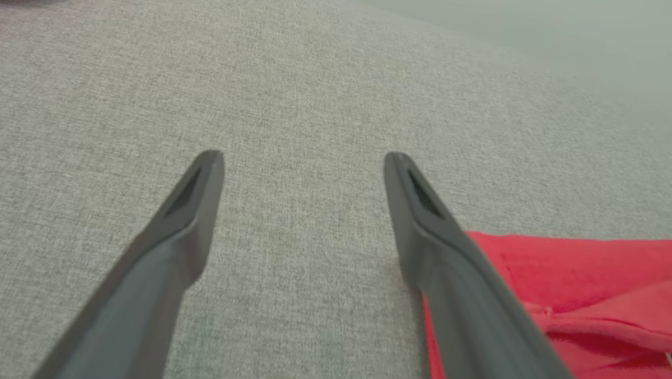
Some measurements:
Give an estimate of the distance between the surface at <370, 113> and the surface at <476, 208>. In m, please.
Answer: Around 0.083 m, point to point.
Report the point-to-point distance between the surface at <464, 329> and the surface at <257, 182>. In m, please.
Answer: Approximately 0.137 m.
What's the length of the vector from the surface at <421, 158> to the surface at <192, 267>? In m, please.
Answer: Close to 0.186 m.
Seen from the camera, which is farther off, the surface at <476, 208> or the surface at <464, 329>?
Answer: The surface at <476, 208>, it's more distant.
